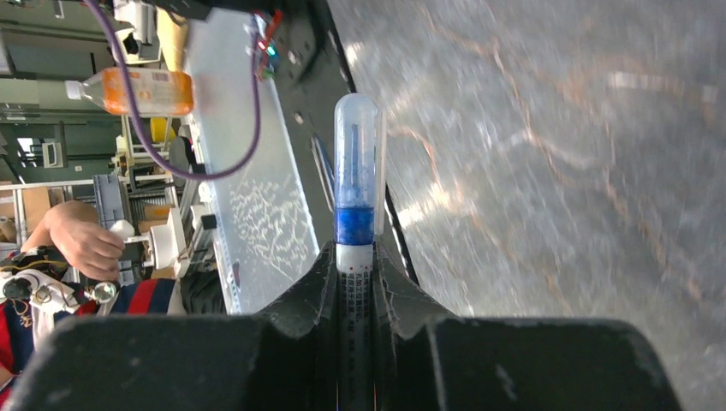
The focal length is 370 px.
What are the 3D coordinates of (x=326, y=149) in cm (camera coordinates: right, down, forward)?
(-3.0, -5.0, 32.5)

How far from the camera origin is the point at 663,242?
13.3 centimetres

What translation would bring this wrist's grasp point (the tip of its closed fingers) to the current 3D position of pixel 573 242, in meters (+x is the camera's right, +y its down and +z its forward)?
(0.094, -0.001, 0.011)

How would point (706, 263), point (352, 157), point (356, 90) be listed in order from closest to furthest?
point (352, 157) → point (706, 263) → point (356, 90)

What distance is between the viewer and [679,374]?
0.134 m

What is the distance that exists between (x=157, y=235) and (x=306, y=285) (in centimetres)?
93.8

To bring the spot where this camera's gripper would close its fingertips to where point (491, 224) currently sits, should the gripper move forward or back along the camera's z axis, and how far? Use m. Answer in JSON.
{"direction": "forward", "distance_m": 0.045}

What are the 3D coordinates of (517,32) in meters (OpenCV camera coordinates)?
(0.072, -0.080, 0.170)

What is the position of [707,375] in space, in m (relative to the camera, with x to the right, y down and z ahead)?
(0.120, 0.058, 0.128)

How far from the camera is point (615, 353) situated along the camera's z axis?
0.033 m

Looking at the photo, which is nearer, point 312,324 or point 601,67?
point 312,324

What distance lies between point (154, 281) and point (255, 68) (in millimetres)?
793

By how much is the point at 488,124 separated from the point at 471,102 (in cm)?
1.6

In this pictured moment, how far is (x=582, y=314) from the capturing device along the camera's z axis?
0.525 ft

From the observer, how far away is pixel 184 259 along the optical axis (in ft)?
2.859

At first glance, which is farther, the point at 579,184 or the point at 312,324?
the point at 579,184

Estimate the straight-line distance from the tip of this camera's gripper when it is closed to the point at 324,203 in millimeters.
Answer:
190

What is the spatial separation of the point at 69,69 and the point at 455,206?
547.8 centimetres

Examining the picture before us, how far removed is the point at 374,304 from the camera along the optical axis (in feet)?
0.318

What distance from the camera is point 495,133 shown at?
18.6 cm

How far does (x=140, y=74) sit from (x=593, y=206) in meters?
0.754

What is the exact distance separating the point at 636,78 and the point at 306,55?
25.3 cm

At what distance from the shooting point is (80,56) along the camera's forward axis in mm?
4247

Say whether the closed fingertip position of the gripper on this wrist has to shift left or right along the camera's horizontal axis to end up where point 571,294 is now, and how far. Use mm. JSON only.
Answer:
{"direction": "right", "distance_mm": 95}

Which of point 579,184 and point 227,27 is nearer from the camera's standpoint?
point 579,184

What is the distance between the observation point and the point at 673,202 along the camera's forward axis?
0.425 feet

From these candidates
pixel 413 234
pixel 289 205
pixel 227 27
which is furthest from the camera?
pixel 227 27
